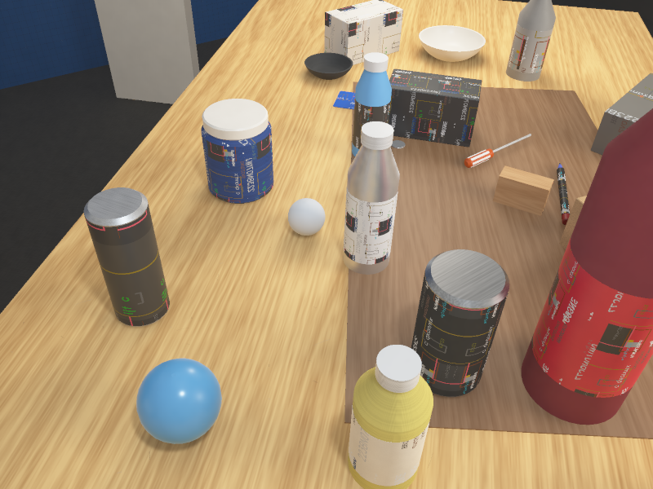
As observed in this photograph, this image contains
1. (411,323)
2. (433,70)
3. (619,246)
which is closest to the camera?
(619,246)

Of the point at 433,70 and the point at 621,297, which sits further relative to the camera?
the point at 433,70

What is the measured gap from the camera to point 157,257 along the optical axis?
54.8 centimetres

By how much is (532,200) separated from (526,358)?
0.249 meters

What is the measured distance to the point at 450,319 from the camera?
45.8cm

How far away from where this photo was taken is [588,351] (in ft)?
1.484

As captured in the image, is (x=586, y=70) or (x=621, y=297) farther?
(x=586, y=70)

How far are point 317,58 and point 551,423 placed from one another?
727 mm

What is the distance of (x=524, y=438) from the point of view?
19.56 inches

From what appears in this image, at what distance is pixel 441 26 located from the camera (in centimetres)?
109.7

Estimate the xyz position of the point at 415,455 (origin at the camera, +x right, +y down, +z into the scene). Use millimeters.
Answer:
(64, 153, 429)

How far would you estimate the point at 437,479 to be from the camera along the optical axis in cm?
46.8

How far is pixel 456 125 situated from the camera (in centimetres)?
82.2

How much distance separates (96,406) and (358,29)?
2.445 ft

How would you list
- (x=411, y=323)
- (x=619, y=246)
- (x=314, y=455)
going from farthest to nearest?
(x=411, y=323) > (x=314, y=455) > (x=619, y=246)

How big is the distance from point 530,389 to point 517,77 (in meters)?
0.650

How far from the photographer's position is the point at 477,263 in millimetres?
475

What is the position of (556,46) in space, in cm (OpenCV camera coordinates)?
(43.3, -37.3, 111.9)

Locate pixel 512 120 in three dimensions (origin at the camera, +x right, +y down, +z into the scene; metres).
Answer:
(0.282, -0.189, 0.900)

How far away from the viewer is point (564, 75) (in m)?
1.026

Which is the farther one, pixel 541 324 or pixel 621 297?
pixel 541 324

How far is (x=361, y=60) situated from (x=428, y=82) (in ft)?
0.824

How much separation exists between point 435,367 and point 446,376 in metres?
0.012
